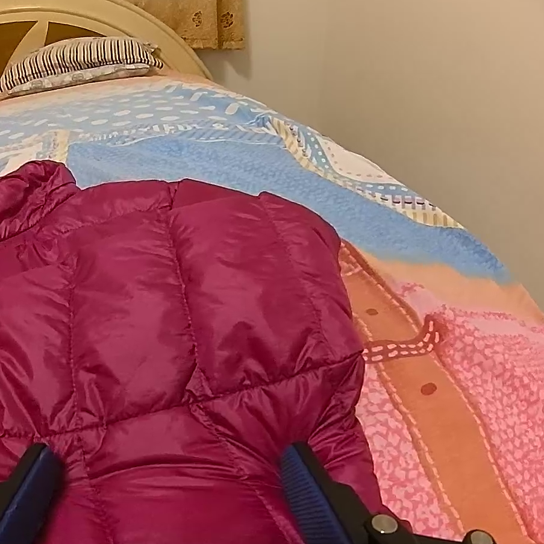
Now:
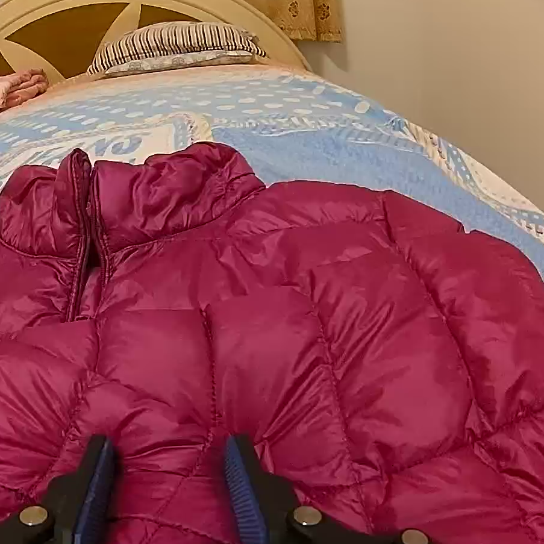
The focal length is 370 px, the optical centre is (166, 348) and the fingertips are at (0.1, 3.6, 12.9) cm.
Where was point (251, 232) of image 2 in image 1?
[51, 234]
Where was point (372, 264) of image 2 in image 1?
[133, 244]
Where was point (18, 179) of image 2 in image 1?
out of view
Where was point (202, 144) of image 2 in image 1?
[32, 163]
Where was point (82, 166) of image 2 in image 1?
out of view
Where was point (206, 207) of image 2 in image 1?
[24, 218]
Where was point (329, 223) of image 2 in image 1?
[115, 217]
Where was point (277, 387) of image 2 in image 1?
[23, 349]
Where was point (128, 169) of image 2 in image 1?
out of view
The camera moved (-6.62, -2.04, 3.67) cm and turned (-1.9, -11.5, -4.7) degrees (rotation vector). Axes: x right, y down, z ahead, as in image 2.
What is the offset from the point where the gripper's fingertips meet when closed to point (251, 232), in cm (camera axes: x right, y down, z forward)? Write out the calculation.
In image 1: (51, 234)
Lens distortion: too large to triangulate
Estimated depth ≈ 18.5 cm
Right of the camera ≈ 4.5 cm
Down from the camera ≈ -6.1 cm
From the fingertips = (right, down, depth) - fingertips = (4.5, -6.1, 18.5) - (0.1, 3.6, 12.9) = (4.4, -9.7, 5.6) cm
Between the fingers? no
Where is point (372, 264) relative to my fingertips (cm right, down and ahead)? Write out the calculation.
In image 1: (133, 244)
Lens distortion: too large to triangulate
Estimated depth ≈ 14.1 cm
Right of the camera ≈ 9.0 cm
Down from the camera ≈ -3.7 cm
From the fingertips = (right, down, depth) - fingertips = (9.0, -3.7, 14.1) - (0.1, 3.6, 12.9) = (8.9, -7.3, 1.2) cm
Between the fingers? no
